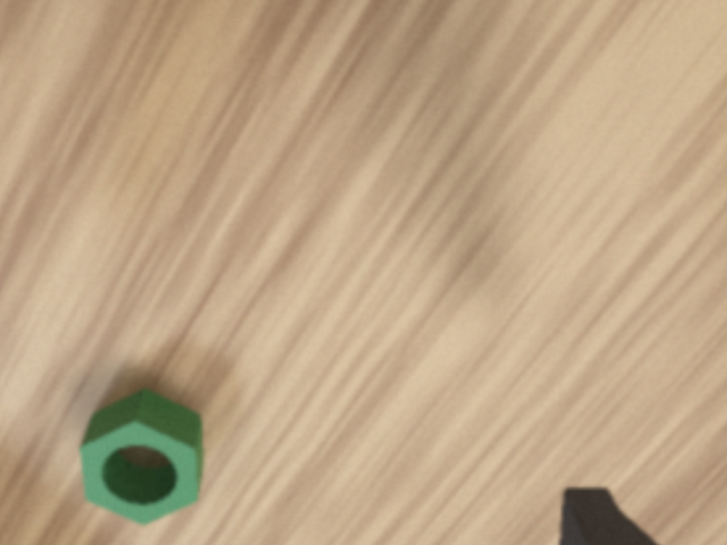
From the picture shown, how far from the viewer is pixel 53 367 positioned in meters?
0.164

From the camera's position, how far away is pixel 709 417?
17.3 cm

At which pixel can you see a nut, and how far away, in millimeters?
(133, 480), 170 millimeters

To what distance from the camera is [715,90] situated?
0.478ft

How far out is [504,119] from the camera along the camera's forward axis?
0.481 feet

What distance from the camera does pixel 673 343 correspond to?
0.544 feet

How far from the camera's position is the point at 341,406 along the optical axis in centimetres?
16.9
